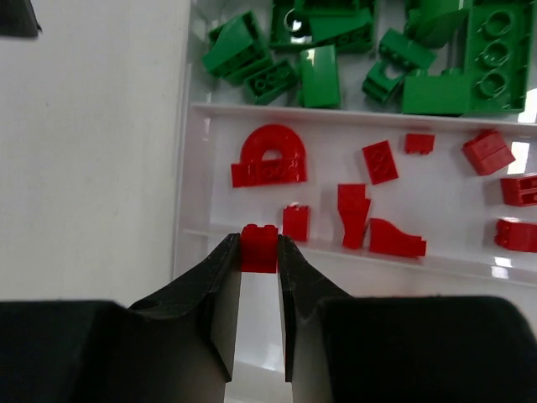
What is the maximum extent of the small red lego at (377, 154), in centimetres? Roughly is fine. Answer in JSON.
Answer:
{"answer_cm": 2}
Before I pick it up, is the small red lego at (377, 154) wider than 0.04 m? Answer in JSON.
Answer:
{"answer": false}
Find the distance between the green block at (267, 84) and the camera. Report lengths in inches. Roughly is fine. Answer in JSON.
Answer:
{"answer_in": 8}
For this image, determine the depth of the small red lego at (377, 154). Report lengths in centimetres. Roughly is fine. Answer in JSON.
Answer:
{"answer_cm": 20}
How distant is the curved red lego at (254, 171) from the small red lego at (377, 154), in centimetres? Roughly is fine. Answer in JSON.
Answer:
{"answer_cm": 8}
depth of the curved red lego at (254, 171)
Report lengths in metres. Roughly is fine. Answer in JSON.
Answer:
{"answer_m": 0.21}
